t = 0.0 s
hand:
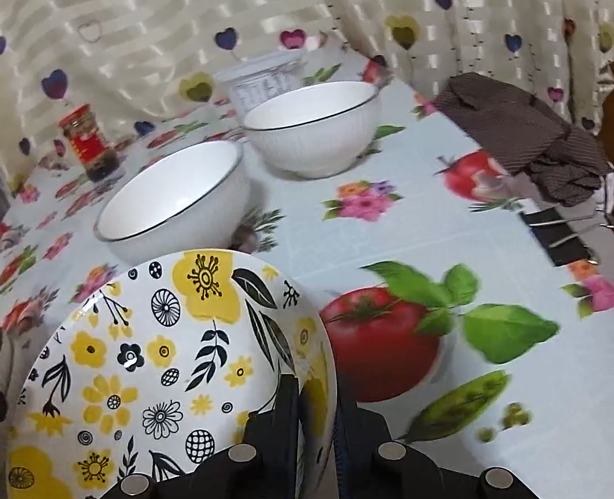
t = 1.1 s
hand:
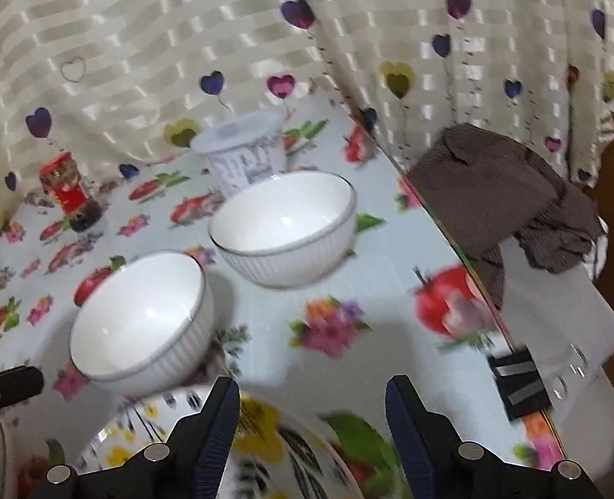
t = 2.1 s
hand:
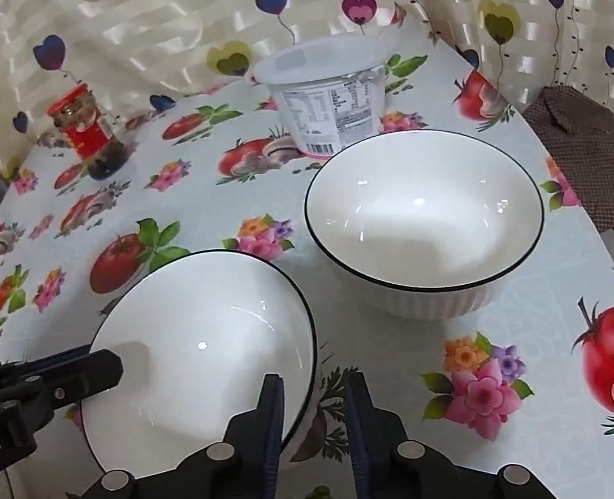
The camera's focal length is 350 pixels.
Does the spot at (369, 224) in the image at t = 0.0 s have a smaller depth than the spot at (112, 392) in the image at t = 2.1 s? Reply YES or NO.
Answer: NO
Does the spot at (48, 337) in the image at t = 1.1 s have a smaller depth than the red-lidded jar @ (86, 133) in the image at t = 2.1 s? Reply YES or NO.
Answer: YES
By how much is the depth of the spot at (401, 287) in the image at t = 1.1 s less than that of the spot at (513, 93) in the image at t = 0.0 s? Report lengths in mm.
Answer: 307
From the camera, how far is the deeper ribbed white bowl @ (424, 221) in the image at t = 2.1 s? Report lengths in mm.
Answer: 207
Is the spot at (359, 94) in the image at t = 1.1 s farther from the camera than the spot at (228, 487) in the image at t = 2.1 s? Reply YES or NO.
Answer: YES
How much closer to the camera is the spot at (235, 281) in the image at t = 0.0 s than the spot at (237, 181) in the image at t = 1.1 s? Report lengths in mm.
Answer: 237
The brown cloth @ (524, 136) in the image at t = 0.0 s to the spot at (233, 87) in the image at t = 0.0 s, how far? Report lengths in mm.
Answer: 475
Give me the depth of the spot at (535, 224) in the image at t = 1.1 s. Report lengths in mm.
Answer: 499
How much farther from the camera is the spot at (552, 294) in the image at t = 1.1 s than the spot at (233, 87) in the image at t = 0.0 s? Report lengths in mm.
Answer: 79
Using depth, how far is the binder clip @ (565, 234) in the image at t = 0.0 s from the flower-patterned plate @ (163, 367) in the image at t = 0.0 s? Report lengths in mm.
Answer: 260
